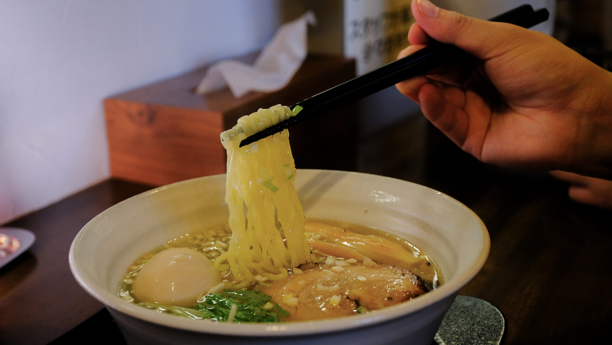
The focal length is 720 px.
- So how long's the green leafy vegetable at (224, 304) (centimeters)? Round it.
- about 7 cm
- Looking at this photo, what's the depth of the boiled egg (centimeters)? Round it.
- about 36 cm
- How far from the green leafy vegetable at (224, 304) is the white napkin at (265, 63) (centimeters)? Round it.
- about 40 cm
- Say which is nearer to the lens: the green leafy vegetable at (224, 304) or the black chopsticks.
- the green leafy vegetable
